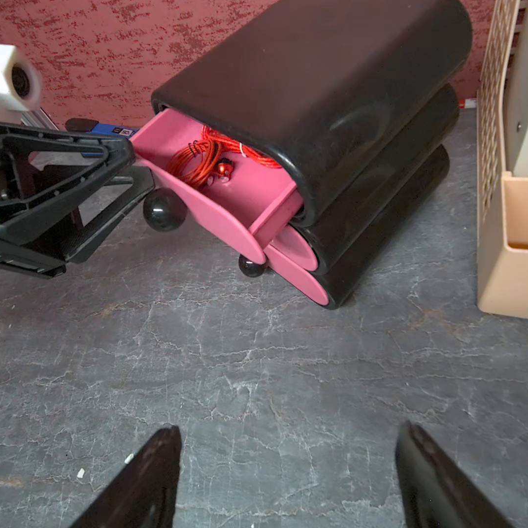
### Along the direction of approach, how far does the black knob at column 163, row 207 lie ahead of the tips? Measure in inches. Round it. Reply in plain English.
7 in.

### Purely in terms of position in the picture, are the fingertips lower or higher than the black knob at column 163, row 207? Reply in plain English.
The fingertips are lower in the picture.

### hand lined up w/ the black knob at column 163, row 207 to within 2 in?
No

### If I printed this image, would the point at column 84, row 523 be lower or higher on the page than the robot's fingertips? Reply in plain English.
The point at column 84, row 523 is lower in the image.

